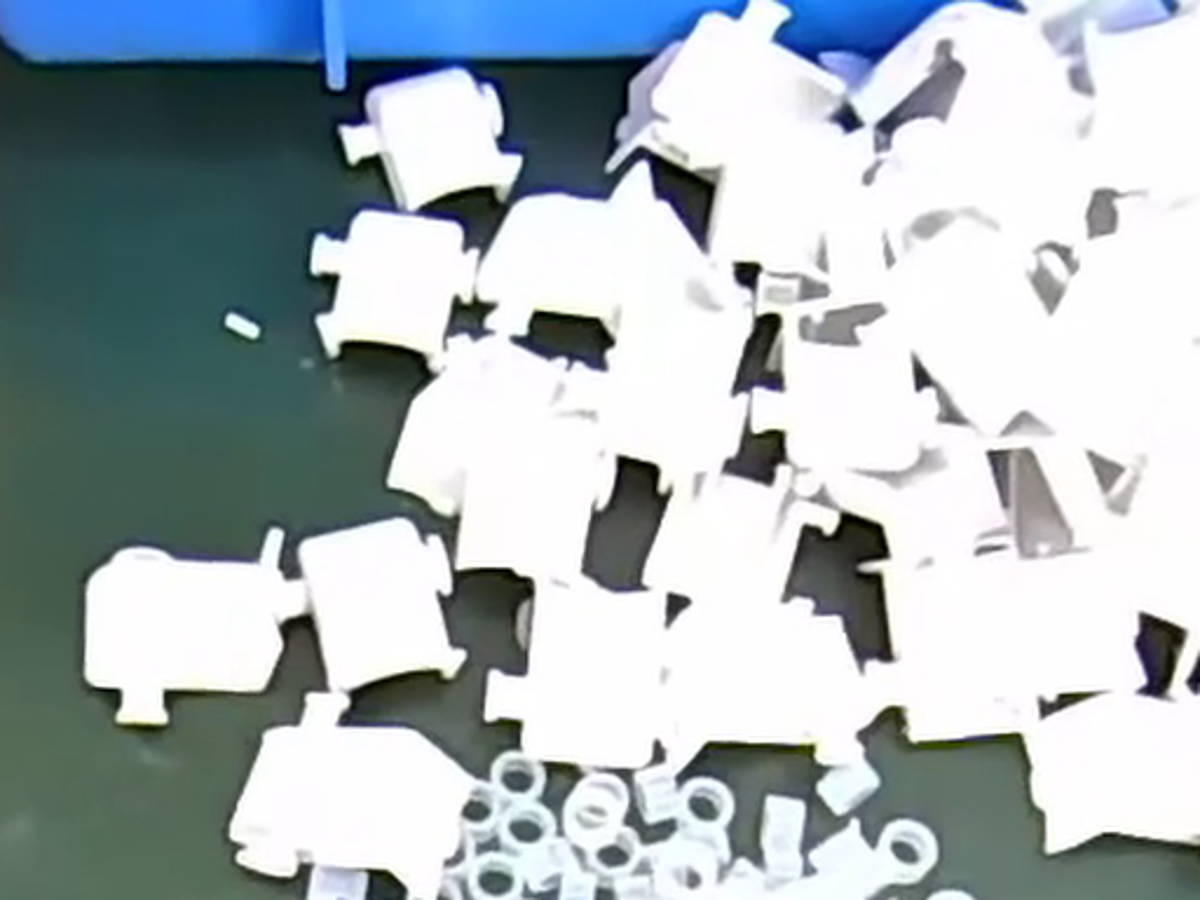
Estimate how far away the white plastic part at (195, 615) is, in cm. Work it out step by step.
Edges: (83, 609), (308, 609)
Real size ~ 3.6 cm
Size in the image = 308 - 83 = 225 px
Focal length ~ 1780 px
Distance = focal length * real size / size in the image = 1780 * 3.6 / 225 = 28.5 cm
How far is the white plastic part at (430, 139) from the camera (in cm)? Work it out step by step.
Edges: (343, 153), (520, 154)
Real size ~ 3.3 cm
Size in the image = sqrt((520 - 343)**2 + (154 - 153)**2) = 177 px
Distance = focal length * real size / size in the image = 1780 * 3.3 / 177 = 33.2 cm
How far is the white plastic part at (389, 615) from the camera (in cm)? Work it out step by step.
Edges: (368, 523), (391, 679)
Real size ~ 2.6 cm
Size in the image = sqrt((391 - 368)**2 + (679 - 523)**2) = 158 px
Distance = focal length * real size / size in the image = 1780 * 2.6 / 158 = 29.3 cm
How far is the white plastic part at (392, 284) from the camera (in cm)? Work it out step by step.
Edges: (310, 271), (474, 271)
Real size ~ 2.9 cm
Size in the image = 474 - 310 = 164 px
Distance = focal length * real size / size in the image = 1780 * 2.9 / 164 = 31.5 cm
